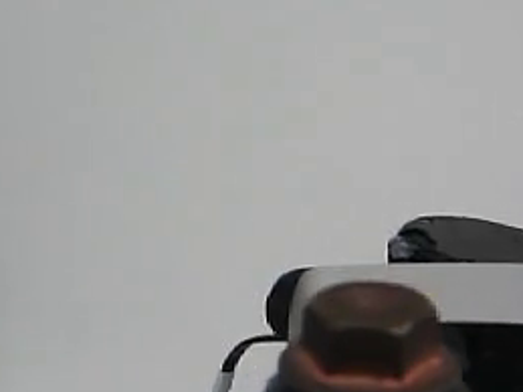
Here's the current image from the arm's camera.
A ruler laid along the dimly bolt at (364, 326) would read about 1.5 cm.
